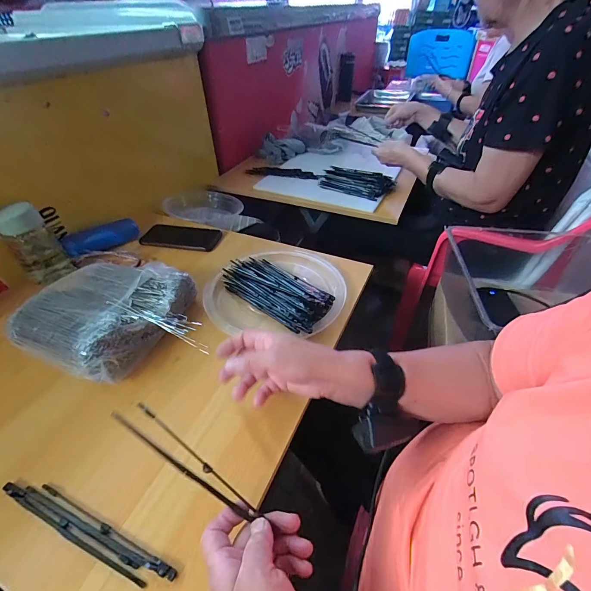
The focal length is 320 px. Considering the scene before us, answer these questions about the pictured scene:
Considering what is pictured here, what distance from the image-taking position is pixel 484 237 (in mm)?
770

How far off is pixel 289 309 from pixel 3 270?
0.527 m

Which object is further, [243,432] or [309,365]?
[243,432]

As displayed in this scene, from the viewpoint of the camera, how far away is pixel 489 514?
208 mm

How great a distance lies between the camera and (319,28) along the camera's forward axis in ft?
4.337

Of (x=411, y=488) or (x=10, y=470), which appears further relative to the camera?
(x=10, y=470)

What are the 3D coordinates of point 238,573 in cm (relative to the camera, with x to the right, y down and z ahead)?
(-4.2, 20.7, 24.1)

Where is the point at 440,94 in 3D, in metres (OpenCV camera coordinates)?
(0.808, -1.124, 1.816)

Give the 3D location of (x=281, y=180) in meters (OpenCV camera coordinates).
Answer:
(-0.043, -0.353, 0.994)

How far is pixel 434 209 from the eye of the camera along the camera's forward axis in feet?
2.866

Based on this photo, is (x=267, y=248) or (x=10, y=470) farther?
(x=267, y=248)

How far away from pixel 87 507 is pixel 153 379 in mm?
152

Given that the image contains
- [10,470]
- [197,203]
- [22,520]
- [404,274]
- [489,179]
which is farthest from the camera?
[404,274]

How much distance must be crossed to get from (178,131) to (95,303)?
719 mm

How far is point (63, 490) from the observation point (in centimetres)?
34.3

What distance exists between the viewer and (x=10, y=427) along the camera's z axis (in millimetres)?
396

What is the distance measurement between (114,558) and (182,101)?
99.0 cm

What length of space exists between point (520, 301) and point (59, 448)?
2.737 ft

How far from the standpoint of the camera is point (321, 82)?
1.620 metres

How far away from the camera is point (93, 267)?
542 millimetres

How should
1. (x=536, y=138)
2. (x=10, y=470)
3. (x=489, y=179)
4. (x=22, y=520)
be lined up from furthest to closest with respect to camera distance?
(x=489, y=179) > (x=536, y=138) > (x=10, y=470) > (x=22, y=520)

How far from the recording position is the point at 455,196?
2.505 feet

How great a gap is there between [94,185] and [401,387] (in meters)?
1.057
